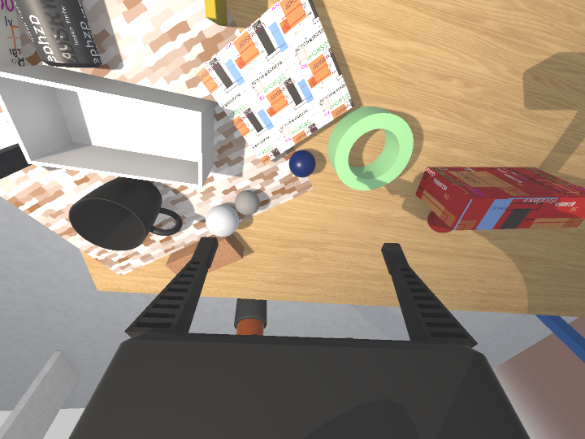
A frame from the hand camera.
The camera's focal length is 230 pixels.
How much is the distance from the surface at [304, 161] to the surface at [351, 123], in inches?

3.2 in.

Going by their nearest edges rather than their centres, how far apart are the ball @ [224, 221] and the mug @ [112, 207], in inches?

1.4 in.

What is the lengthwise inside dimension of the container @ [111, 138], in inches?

7.4 in.

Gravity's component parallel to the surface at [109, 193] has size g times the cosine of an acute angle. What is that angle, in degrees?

1 degree.

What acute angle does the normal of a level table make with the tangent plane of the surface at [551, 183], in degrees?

0 degrees.

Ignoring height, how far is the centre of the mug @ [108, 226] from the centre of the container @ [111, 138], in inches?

5.0 in.

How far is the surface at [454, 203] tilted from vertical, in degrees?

0 degrees.

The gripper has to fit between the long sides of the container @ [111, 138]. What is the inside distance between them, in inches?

3.5 in.

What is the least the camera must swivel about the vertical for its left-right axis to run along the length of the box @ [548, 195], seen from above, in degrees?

2 degrees.

